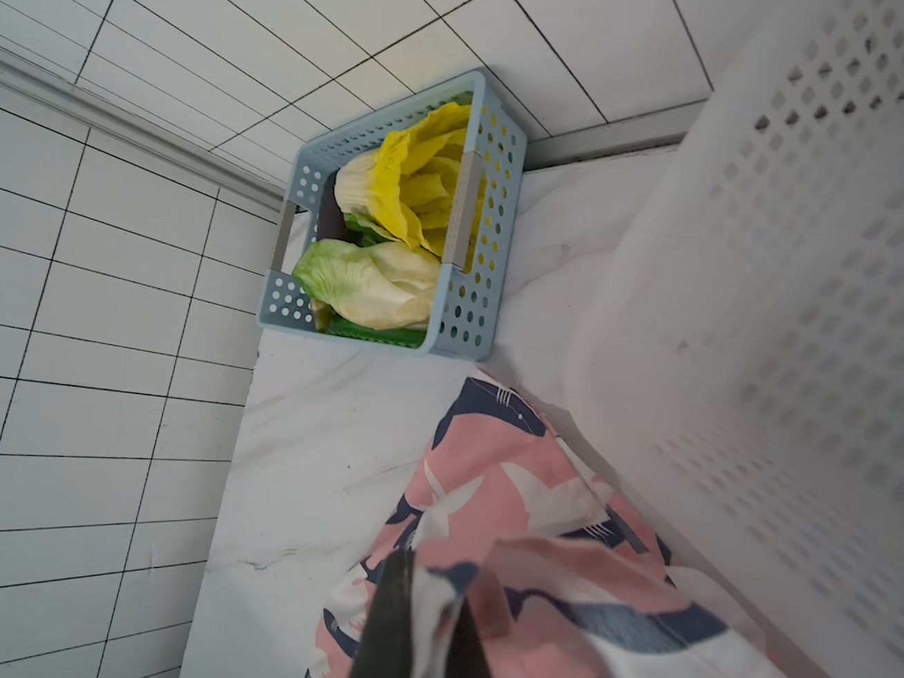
The approach-axis offset between the TCP and the blue basket at x=461, y=329 is 24.6 centimeters.
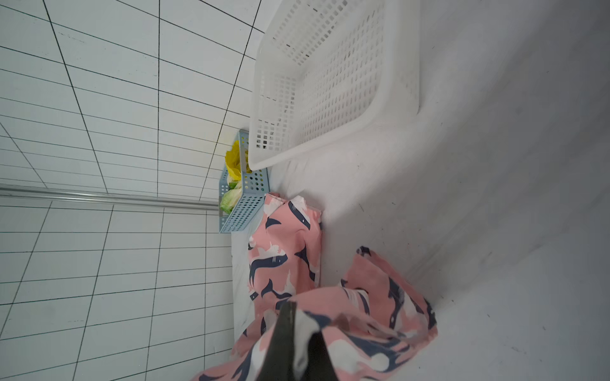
The approach-axis offset between the TCP and the white perforated basket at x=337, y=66 is 39.8 centimeters.
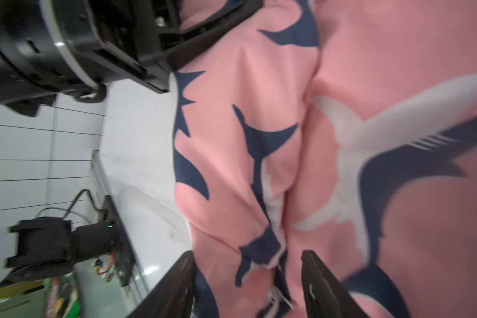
The approach-axis offset between the TCP and the cloth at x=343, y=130 is 4.8 centimeters.
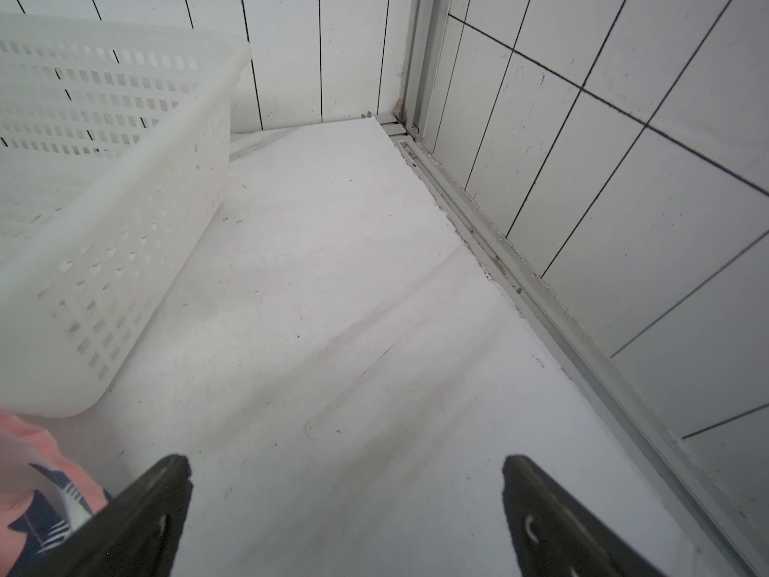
The approach-axis offset between the TCP and the white perforated basket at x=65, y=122 is 26.2 centimeters.
